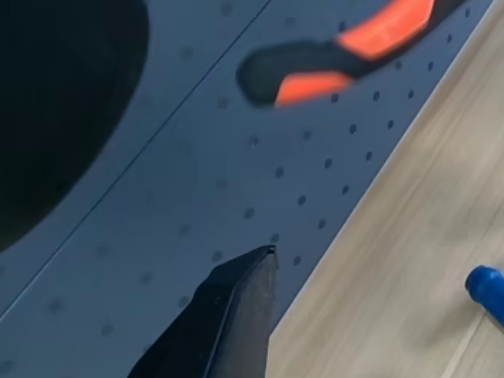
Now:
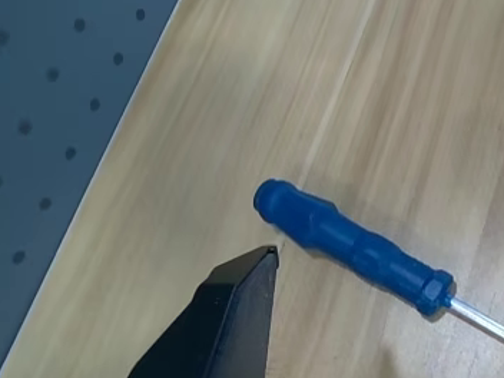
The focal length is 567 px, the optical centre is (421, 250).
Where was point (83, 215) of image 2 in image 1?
[319, 273]
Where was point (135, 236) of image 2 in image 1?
[357, 297]
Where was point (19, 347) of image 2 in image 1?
hidden
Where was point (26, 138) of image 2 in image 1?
[302, 207]
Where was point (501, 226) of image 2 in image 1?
out of view
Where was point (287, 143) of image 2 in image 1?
[493, 238]
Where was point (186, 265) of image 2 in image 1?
[396, 327]
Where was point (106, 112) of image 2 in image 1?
[352, 195]
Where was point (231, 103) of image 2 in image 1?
[449, 200]
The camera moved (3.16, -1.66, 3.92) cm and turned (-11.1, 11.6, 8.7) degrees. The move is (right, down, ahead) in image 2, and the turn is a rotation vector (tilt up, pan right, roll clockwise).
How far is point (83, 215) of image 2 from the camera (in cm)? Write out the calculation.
Same point in image 1: (319, 273)
Lens distortion: small
Corrected for the turn = (319, 273) rotated by (11.1, -11.6, -8.7) degrees = (189, 186)
Disparity in x = 189 − 83 = 106 px
Pixels from centre = 189 − 421 = -232 px
Depth = (focal length × move right − pixels from centre × move ahead) ÷ disparity = (567 × 3.16 − (-232) × 3.92) ÷ 106 = (1791.72 − (-909.44)) ÷ 106 = 2701.16 ÷ 106 = 25.5 cm
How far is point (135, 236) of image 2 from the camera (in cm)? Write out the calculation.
Same point in image 1: (357, 297)
Lens distortion: small
Corrected for the turn = (357, 297) rotated by (11.1, -11.6, -8.7) degrees = (236, 205)
Disparity in x = 236 − 135 = 101 px
Pixels from centre = 236 − 421 = -185 px
Depth = (focal length × move right − pixels from centre × move ahead) ÷ disparity = (567 × 3.16 − (-185) × 3.92) ÷ 101 = (1791.72 − (-725.2)) ÷ 101 = 2516.92 ÷ 101 = 24.9 cm
